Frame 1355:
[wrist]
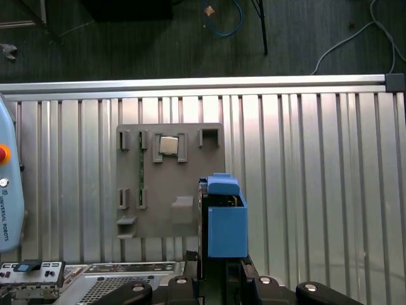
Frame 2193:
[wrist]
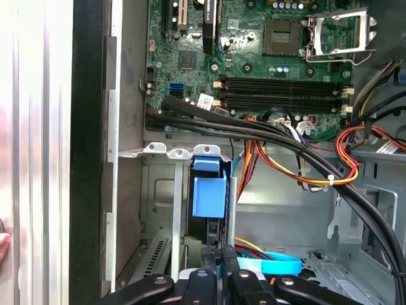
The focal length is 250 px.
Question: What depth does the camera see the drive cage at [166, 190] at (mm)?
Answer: 324

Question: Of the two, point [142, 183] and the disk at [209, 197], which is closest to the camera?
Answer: disk at [209, 197]

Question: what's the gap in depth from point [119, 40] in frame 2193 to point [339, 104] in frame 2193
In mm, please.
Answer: 140

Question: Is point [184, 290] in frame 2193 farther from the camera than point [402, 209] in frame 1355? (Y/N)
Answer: N

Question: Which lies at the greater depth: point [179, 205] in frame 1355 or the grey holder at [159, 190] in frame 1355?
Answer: grey holder at [159, 190] in frame 1355

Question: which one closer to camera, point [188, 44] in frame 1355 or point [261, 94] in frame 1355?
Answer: point [261, 94] in frame 1355

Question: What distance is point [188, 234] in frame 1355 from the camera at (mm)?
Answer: 478

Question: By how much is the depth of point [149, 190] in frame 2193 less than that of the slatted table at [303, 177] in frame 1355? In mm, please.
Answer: 172

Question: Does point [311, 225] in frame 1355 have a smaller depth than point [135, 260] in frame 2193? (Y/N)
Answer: N

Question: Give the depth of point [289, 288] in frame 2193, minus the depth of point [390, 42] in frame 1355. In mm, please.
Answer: -1267

